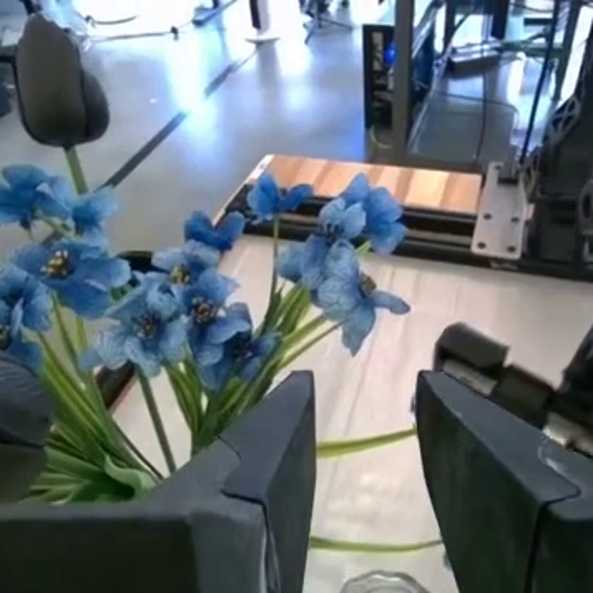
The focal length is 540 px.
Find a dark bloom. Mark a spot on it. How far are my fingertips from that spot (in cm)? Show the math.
Where the fingertips would meet: at (365, 398), depth ≈ 11.0 cm
Dark bloom: at (58, 75), depth ≈ 19.9 cm
Ahead = object depth - fingertip depth = 19.9 - 11.0 = 8.9 cm
Right of the fingertips ≈ -10.6 cm
Down from the fingertips ≈ -10.5 cm
Distance = √(ahead² + right² + down²) = √(8.9² + (-10.6)² + (-10.5)²) = 17.4 cm
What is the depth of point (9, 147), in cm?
277.1
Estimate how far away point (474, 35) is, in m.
2.76
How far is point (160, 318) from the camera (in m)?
0.18
